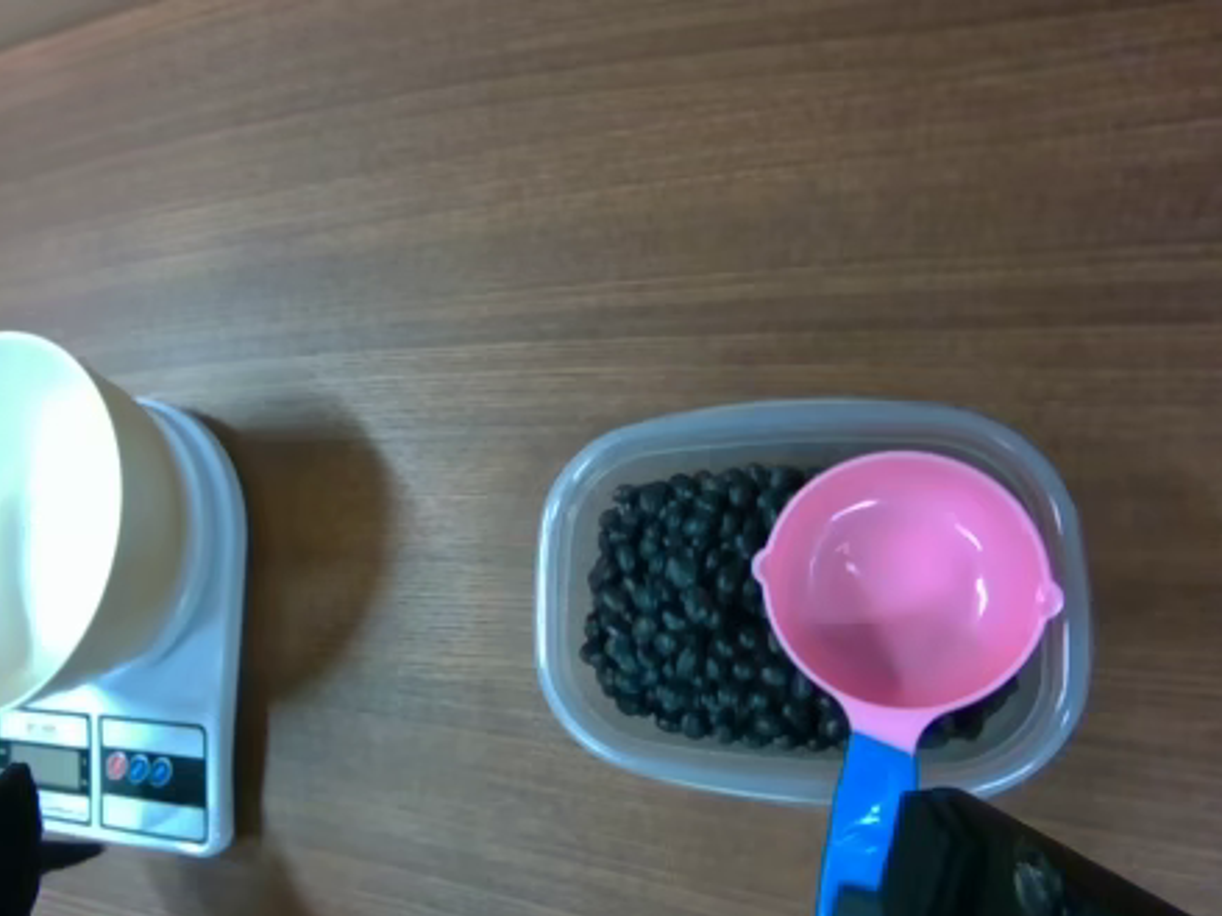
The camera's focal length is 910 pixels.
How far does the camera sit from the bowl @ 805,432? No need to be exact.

The bowl @ 805,432 sits about 28 centimeters away.

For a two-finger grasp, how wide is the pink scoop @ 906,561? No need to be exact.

7 centimeters wide.

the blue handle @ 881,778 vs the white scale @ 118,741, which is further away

The farther one is the white scale.

